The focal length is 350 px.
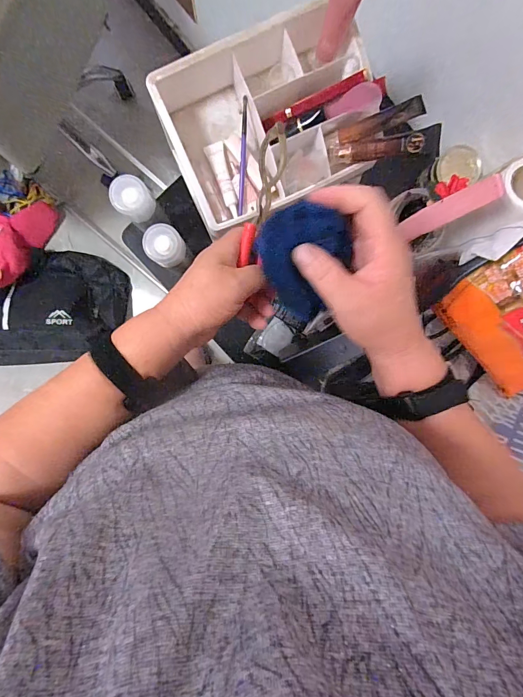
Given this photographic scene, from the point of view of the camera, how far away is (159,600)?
0.13 metres

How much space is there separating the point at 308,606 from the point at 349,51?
20.02 inches

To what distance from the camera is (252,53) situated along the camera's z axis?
0.43 meters

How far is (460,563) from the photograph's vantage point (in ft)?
0.55

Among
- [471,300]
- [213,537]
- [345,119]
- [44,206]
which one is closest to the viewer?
[213,537]

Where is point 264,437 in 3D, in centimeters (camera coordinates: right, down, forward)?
(0.2, 5.5, 21.5)

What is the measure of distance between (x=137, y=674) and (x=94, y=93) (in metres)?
1.35

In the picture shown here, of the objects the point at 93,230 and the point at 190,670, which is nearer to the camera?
the point at 190,670

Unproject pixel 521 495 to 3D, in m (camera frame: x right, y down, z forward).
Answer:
(0.428, 0.244, 0.579)

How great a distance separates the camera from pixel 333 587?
14.5 centimetres

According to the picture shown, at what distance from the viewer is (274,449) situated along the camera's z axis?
207mm

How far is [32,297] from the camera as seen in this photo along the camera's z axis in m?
1.16

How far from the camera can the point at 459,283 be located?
0.52m

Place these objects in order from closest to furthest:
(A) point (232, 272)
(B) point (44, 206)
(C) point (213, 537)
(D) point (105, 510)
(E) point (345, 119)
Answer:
(C) point (213, 537) → (D) point (105, 510) → (A) point (232, 272) → (E) point (345, 119) → (B) point (44, 206)

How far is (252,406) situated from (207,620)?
0.15 m

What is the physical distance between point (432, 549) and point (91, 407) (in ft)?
0.81

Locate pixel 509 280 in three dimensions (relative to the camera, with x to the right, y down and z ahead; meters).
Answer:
(0.331, -0.089, 0.478)

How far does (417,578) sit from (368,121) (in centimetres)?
44.6

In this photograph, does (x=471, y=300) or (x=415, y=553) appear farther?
(x=471, y=300)

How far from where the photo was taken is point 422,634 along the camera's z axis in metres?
0.13

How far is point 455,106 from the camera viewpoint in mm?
554

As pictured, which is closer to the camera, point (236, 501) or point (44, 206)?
point (236, 501)

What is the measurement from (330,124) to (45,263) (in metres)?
1.14
